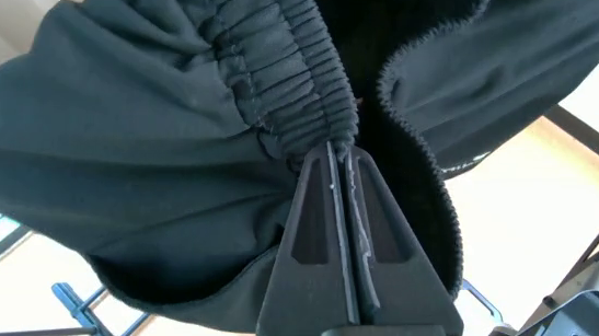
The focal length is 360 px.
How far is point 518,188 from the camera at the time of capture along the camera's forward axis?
134.8 centimetres

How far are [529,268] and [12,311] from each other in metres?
1.736

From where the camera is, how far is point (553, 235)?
50.13 inches

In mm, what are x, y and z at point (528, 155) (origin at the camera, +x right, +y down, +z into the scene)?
(931, -49, 1404)

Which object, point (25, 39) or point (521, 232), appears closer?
point (25, 39)

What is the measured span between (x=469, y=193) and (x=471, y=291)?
1.535 feet

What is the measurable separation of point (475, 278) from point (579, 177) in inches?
24.89

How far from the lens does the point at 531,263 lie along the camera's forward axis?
1233 mm

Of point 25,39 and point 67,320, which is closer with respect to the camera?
point 25,39

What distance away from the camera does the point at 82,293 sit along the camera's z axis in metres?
1.161

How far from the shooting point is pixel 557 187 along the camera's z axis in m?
1.350

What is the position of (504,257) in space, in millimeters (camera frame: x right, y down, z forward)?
(737, 324, 1242)

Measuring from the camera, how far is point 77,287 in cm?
116.9

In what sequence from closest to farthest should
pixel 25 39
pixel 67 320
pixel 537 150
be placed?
pixel 25 39, pixel 67 320, pixel 537 150

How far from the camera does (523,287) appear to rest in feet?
3.937

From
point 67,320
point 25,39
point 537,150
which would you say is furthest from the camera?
point 537,150

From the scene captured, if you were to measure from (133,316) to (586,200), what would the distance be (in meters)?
1.698

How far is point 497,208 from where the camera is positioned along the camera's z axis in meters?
1.315

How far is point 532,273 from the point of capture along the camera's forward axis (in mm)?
1219

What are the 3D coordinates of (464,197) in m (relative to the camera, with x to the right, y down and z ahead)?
(0.631, 0.113, 1.330)

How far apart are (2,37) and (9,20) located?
0.032 metres

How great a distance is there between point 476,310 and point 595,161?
0.956 m
